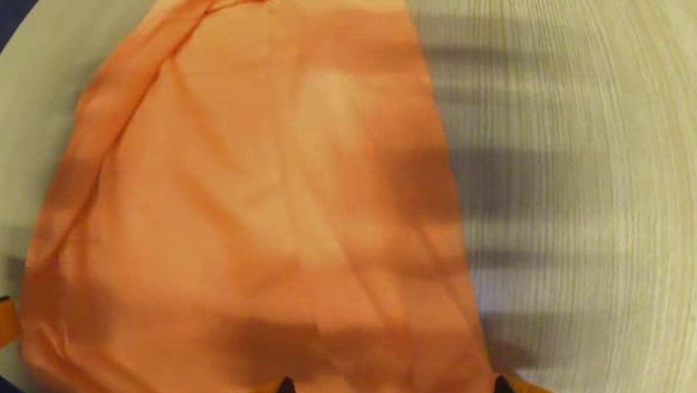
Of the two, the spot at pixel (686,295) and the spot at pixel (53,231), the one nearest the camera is the spot at pixel (686,295).
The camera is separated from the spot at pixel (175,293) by 185mm.
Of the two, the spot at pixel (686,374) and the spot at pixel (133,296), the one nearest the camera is the spot at pixel (686,374).
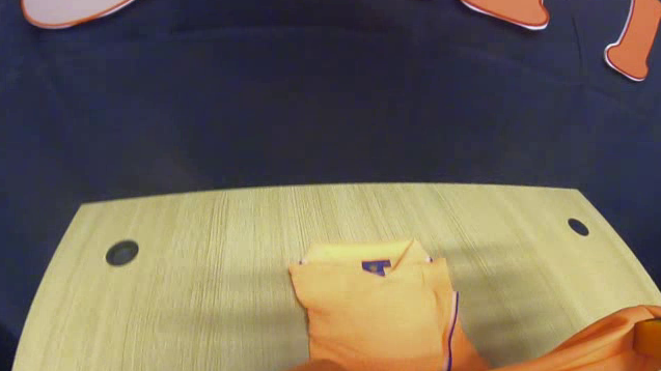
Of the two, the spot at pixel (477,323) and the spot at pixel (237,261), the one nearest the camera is the spot at pixel (477,323).
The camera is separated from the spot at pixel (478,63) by 422mm.
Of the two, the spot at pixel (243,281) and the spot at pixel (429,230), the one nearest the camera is the spot at pixel (243,281).
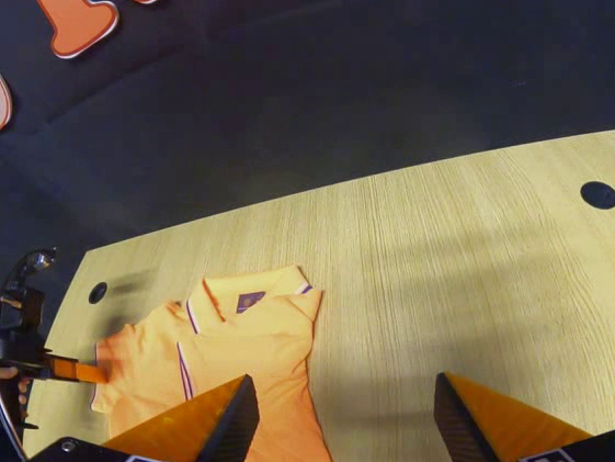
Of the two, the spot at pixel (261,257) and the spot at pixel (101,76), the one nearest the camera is the spot at pixel (101,76).
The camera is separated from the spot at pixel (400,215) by 456mm.
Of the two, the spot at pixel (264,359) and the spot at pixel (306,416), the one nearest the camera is the spot at pixel (306,416).
